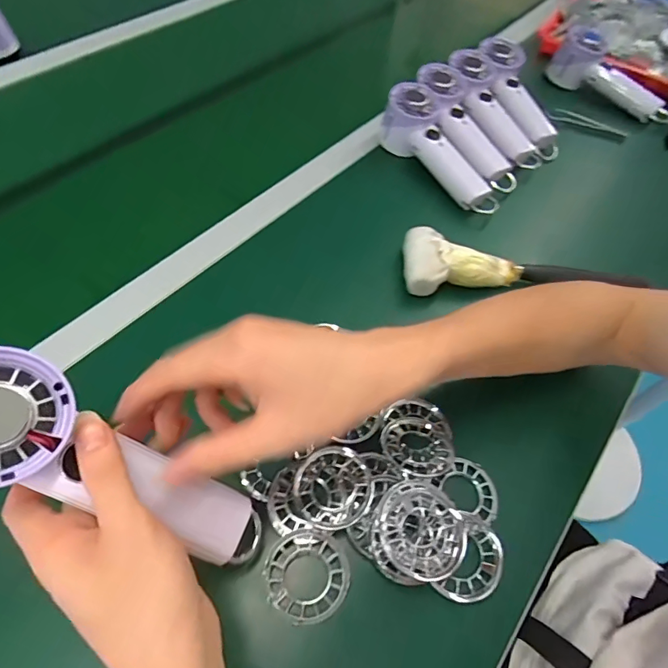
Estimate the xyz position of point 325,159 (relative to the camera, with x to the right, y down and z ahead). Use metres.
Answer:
(-0.010, -0.221, 0.565)

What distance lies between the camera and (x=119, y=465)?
22.3 cm

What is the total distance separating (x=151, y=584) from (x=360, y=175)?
47.2cm

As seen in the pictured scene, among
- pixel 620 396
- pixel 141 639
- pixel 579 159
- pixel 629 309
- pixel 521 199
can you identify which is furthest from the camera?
pixel 579 159

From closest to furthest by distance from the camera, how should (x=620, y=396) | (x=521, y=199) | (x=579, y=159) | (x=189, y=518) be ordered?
1. (x=189, y=518)
2. (x=620, y=396)
3. (x=521, y=199)
4. (x=579, y=159)

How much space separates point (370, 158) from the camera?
553mm

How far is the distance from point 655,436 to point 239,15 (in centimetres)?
153.6

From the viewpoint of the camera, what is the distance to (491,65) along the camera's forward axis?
605mm

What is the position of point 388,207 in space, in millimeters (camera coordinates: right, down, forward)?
(69, -161, 565)

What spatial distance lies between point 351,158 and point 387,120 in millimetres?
64

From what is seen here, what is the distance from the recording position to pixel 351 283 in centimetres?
64.3

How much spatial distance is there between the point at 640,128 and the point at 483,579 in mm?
709

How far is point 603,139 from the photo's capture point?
652 mm

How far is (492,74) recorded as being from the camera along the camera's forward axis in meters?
0.606

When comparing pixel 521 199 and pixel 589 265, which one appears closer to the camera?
pixel 521 199

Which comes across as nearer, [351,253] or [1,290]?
[351,253]

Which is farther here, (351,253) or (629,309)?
(351,253)

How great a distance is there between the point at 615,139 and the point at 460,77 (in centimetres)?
26.5

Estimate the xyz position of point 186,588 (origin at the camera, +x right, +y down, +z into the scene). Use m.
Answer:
(-0.069, 0.119, 0.208)

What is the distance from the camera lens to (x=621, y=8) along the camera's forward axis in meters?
0.761

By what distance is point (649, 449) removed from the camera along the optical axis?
3.237ft

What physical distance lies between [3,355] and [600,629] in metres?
0.467

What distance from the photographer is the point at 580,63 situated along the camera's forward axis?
0.688 metres
